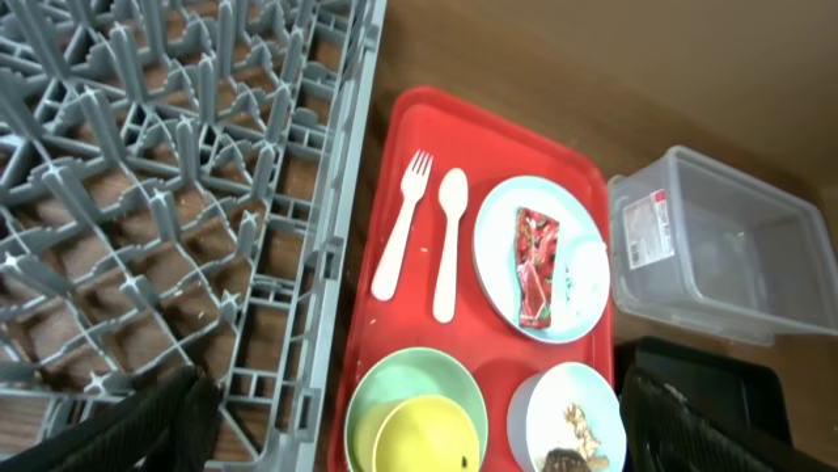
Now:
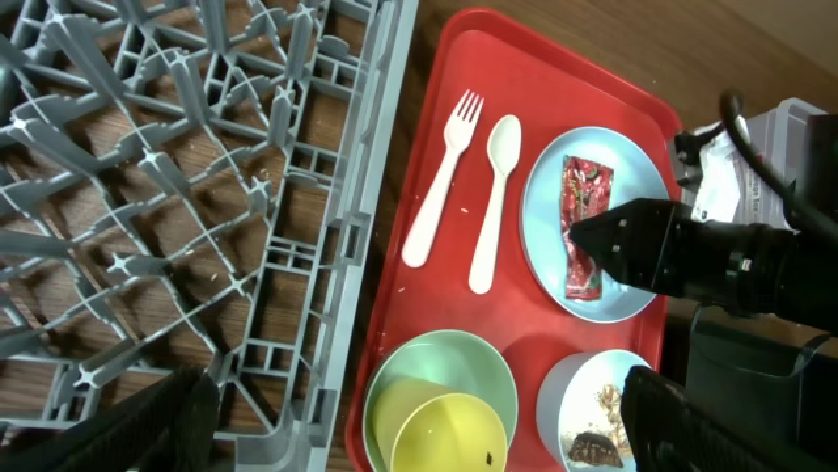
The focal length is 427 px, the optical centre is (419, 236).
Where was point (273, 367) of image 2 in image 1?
[257, 395]
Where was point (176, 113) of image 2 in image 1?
[170, 173]
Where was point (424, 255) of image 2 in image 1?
[392, 289]
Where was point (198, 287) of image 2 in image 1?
[186, 325]
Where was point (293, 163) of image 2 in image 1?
[273, 211]
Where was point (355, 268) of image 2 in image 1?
[333, 285]
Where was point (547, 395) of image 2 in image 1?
[515, 413]
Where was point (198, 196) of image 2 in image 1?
[187, 244]
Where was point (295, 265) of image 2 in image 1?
[276, 299]
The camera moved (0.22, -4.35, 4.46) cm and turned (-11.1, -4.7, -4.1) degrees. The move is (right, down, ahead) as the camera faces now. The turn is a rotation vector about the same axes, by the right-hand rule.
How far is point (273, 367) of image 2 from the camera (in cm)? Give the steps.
Same point in image 1: (257, 395)
Lens distortion: small
Without the rotation = (257, 395) rotated by (11.1, 4.7, 4.1) degrees = (295, 294)
Disparity in y = 294 - 367 = -73 px
Pixels from centre = 294 - 236 = 58 px
Depth = (focal length * move down - pixels from centre * move ahead) / disparity = (427 * (-4.35) - 58 * 4.46) / (-73) = (-1857.45 - 258.68) / (-73) = -2116.13 / (-73) = 29.0 cm
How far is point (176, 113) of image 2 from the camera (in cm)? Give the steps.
Same point in image 1: (170, 173)
Lens distortion: small
Without the rotation = (170, 173) rotated by (11.1, 4.7, 4.1) degrees = (212, 73)
Disparity in y = 73 - 113 = -40 px
Pixels from centre = 73 - 236 = -163 px
Depth = (focal length * move down - pixels from centre * move ahead) / disparity = (427 * (-4.35) - (-163) * 4.46) / (-40) = (-1857.45 - (-726.98)) / (-40) = -1130.47 / (-40) = 28.3 cm
